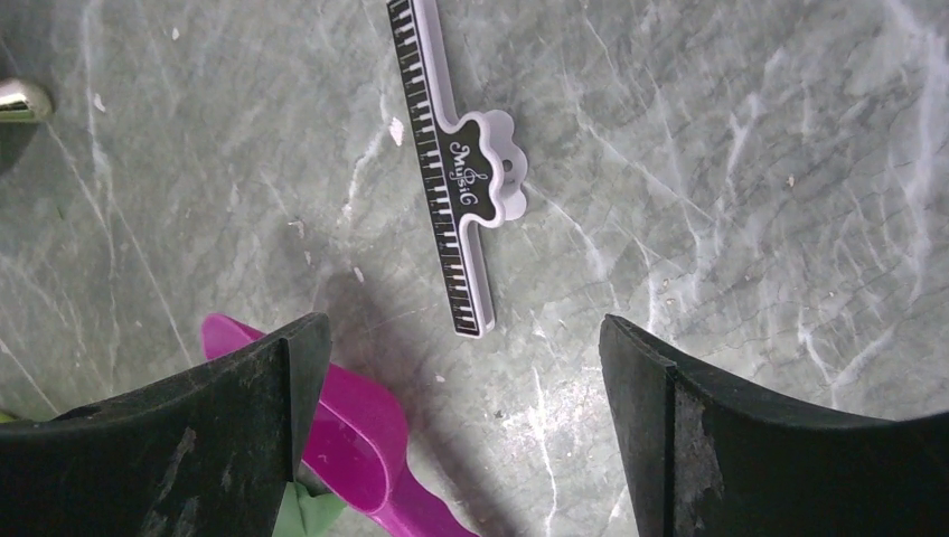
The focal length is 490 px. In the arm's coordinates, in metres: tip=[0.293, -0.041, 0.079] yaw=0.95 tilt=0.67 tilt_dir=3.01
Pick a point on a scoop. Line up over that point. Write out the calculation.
Scoop: pixel (357, 397)
Where the gripper would land: (529, 264)
Offset right in the picture: about -0.071 m
Offset up in the picture: about -0.063 m
Picture right, in the arm's axes = (cos(yaw), sin(yaw)) = (cos(0.95), sin(0.95)) = (0.582, 0.813)
Picture up, in the arm's axes = (-sin(yaw), cos(yaw)) = (-0.813, 0.582)
Move = offset right * picture right + offset up * picture up = -0.071 * (0.582, 0.813) + (-0.063) * (-0.813, 0.582) = (0.010, -0.094) m
Goal = tip + move = (0.293, -0.041) + (0.010, -0.094) = (0.303, -0.135) m
Distance to move = sqrt(0.010^2 + (-0.094)^2) = 0.095 m
Lined up before moving (within 0.02 m)? 0.095 >= 0.02, so no
